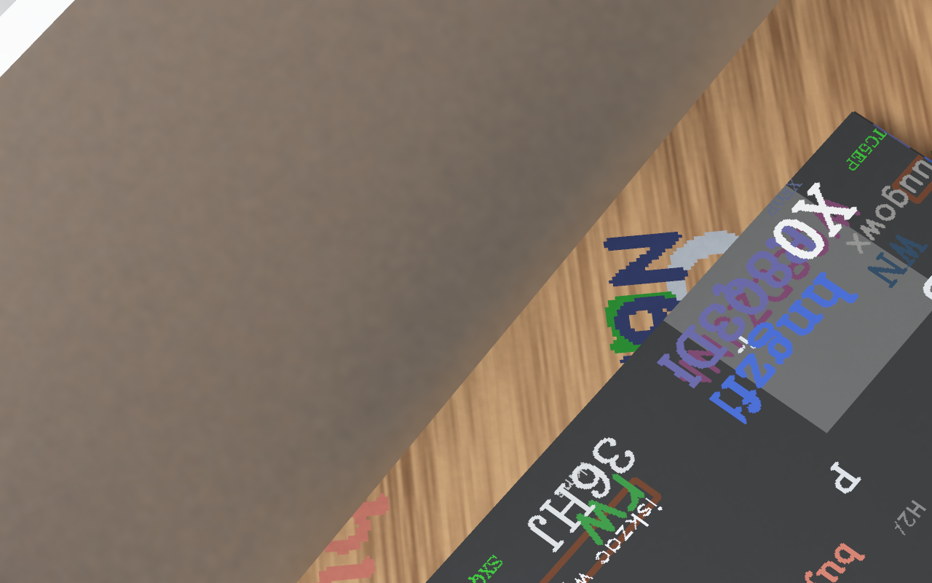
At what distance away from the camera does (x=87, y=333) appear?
45.7cm

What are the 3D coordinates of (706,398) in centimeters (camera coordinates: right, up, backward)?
(4.7, -2.1, -59.9)

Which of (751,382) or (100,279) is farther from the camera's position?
(751,382)

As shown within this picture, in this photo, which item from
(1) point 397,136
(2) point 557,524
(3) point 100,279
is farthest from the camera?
(2) point 557,524

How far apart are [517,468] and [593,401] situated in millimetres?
23

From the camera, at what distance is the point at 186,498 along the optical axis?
526 mm

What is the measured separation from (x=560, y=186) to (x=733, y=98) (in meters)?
0.064

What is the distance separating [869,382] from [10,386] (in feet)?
0.695

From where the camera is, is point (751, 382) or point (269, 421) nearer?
point (269, 421)

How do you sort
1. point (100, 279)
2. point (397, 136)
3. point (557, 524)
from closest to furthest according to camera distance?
point (100, 279), point (397, 136), point (557, 524)

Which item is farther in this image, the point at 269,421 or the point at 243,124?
the point at 269,421

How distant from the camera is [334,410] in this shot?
565 millimetres

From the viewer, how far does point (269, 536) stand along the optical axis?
0.572 m

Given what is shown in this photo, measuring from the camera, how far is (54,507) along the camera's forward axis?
481mm

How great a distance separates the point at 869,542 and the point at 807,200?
7.6 centimetres

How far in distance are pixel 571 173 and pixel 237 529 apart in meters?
0.105

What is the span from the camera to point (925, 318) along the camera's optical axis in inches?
23.89

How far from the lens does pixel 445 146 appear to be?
1.778 feet

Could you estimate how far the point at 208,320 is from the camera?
19.41 inches

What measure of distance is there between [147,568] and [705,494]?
0.385 ft

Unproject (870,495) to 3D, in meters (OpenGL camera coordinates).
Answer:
(0.077, -0.039, -0.587)

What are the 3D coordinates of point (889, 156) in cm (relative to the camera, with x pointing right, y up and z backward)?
(8.6, 2.7, -62.6)

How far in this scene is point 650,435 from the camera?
59.5cm
